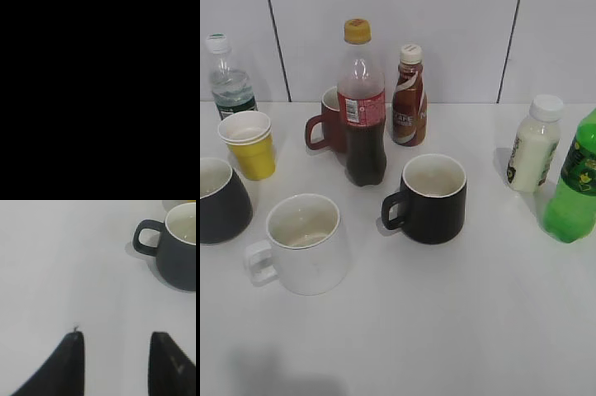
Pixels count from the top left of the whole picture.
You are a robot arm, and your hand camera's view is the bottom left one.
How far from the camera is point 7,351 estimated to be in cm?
40.0

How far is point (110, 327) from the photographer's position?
0.413m

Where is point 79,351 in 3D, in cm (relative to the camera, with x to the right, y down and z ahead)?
(-0.5, 1.6, 10.6)

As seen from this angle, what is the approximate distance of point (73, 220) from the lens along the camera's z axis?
1.767 feet

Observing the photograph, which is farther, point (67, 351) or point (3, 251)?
point (3, 251)

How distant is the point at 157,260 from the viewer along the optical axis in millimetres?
436

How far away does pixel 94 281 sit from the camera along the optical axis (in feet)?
1.503

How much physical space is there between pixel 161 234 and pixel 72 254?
137 mm

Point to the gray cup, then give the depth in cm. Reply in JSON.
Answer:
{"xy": [193, 247], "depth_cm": 37.6}

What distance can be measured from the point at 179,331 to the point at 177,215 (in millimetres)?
144

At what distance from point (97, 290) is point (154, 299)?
0.073 meters

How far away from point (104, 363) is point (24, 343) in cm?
9.3

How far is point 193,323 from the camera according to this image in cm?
41.2

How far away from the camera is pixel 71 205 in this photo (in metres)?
0.562

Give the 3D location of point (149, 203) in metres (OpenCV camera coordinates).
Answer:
(0.083, -0.152, 0.558)

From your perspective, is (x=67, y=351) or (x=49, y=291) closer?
(x=67, y=351)

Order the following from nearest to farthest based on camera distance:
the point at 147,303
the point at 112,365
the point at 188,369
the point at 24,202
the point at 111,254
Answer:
the point at 188,369, the point at 112,365, the point at 147,303, the point at 111,254, the point at 24,202

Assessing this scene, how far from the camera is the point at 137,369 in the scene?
14.97 inches
